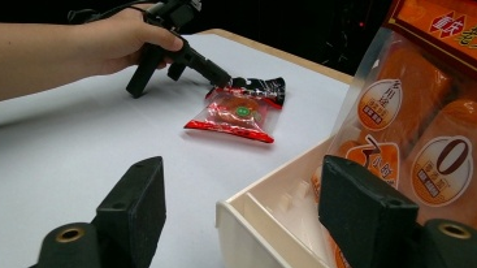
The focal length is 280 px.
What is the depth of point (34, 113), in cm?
40.3
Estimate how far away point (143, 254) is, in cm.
7.6
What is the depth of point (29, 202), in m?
0.278
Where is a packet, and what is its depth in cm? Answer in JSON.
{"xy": [241, 111], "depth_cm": 36.2}
